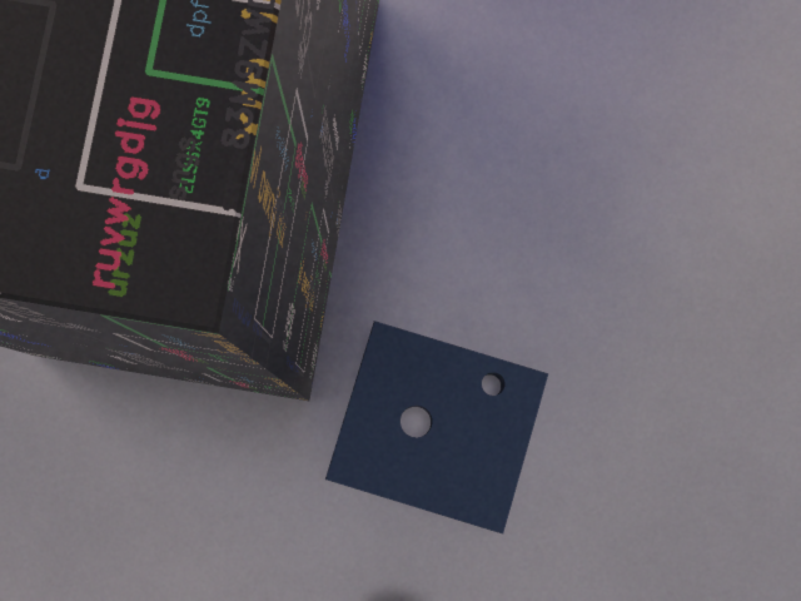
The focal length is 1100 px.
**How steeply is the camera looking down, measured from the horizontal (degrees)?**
82 degrees

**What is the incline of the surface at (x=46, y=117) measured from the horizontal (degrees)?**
0 degrees

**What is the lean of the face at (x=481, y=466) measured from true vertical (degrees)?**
90 degrees

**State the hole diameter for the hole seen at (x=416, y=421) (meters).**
0.01 m

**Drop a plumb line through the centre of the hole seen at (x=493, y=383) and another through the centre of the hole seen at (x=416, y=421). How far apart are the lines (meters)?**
0.03 m

